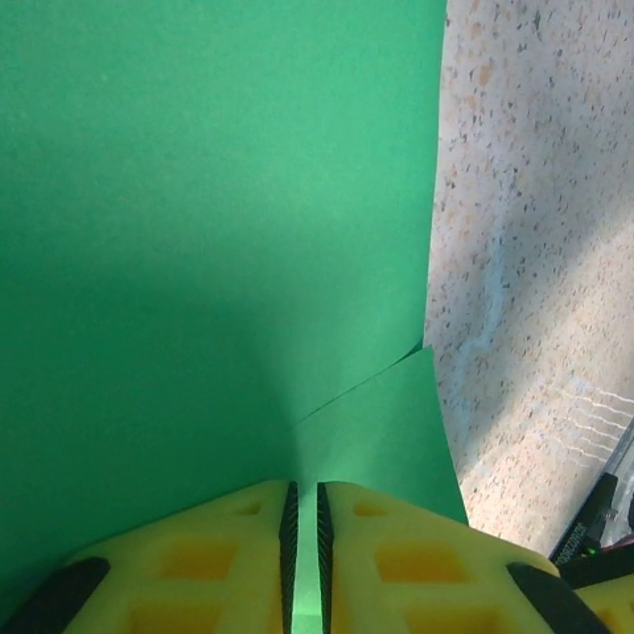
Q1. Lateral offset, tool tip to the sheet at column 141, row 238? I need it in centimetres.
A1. left: 2.0

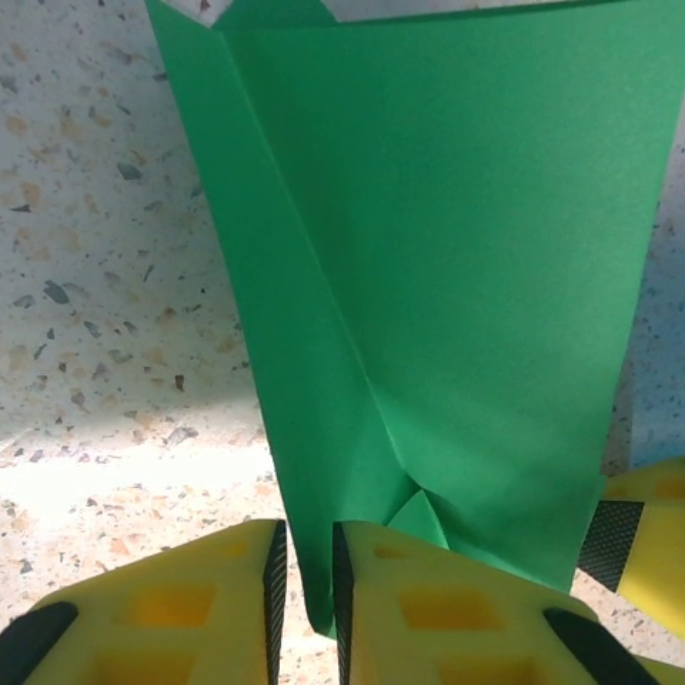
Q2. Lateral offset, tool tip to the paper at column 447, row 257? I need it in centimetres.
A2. right: 2.4

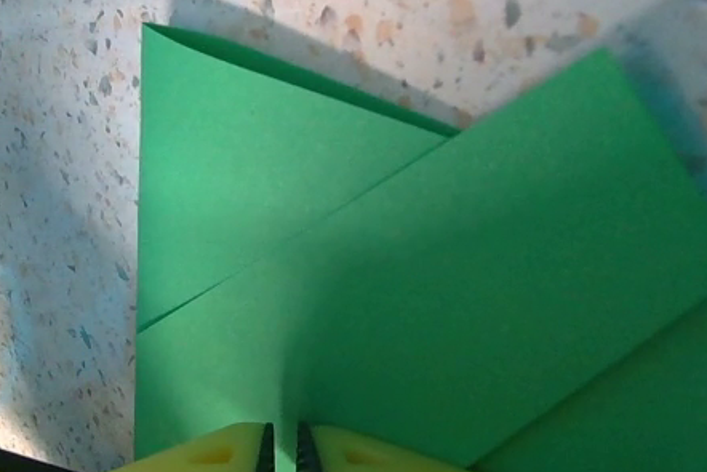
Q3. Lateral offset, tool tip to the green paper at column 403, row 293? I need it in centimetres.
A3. right: 1.3

